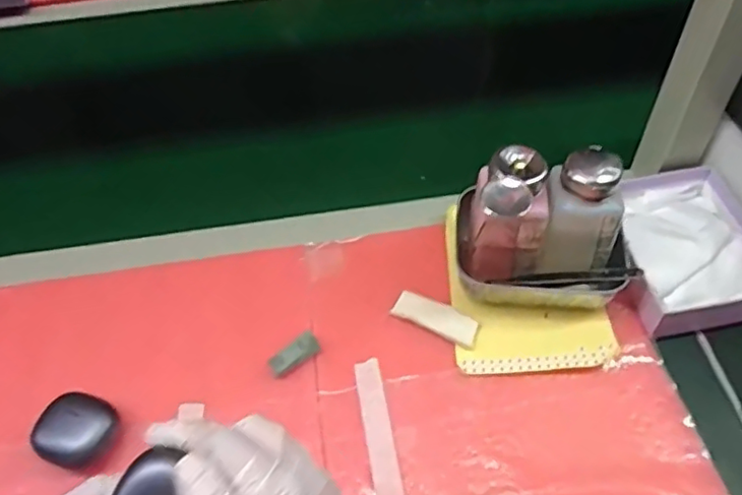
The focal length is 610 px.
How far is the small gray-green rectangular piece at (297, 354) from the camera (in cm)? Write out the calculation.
Endpoints: (271, 371), (317, 338)
True size ≈ 4.5 cm
Size in pixels = √((317 − 271)² + (371 − 338)²) = 57 px
Distance from the camera = focal length × true size ÷ size in pixels = 610 × 4.5 ÷ 57 = 48.2 cm
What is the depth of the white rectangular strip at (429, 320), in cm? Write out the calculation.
Endpoints: (397, 299), (476, 335)
True size ≈ 7.1 cm
Size in pixels = √((476 − 397)² + (335 − 299)²) = 87 px
Distance from the camera = focal length × true size ÷ size in pixels = 610 × 7.1 ÷ 87 = 49.8 cm
